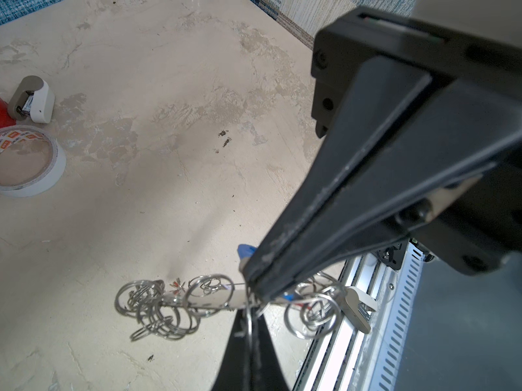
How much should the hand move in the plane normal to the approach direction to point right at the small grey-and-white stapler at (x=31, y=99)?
Aligning the claw with the small grey-and-white stapler at (x=31, y=99) in the gripper's own frame takes 12.4 inches left and 2.1 inches up.
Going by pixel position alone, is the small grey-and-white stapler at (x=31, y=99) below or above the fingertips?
In the picture, the small grey-and-white stapler at (x=31, y=99) is above the fingertips.
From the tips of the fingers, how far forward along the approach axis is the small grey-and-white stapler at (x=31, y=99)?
Around 11.3 inches forward.
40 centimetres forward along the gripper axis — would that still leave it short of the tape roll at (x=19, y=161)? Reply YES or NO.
NO
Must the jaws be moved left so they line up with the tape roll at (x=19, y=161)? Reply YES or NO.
YES
